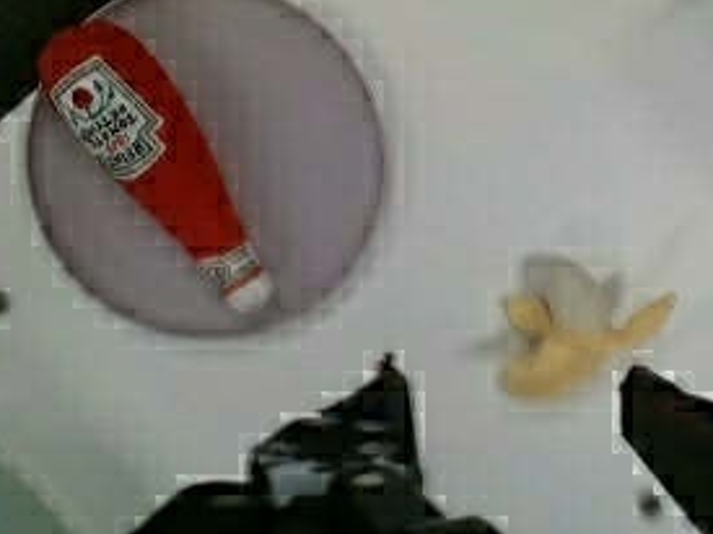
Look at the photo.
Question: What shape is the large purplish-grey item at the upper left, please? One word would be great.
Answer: Round

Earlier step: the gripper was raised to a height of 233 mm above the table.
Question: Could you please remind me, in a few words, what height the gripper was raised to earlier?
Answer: 233 mm above the table.

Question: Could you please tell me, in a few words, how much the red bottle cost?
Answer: Can't tell from the photo.

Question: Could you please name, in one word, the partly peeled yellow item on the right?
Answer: Banana

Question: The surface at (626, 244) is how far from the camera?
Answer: 530 millimetres

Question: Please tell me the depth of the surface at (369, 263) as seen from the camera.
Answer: 530 millimetres

